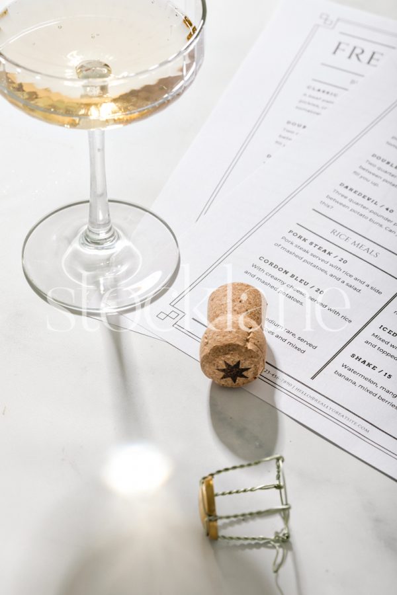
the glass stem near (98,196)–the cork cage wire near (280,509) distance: 18 centimeters
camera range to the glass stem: 54 centimeters
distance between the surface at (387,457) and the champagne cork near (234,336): 8 centimeters
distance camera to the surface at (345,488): 47 centimeters
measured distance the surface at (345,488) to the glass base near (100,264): 17 centimeters
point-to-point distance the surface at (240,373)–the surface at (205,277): 7 centimeters
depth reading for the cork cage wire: 45 centimeters
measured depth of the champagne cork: 48 centimeters
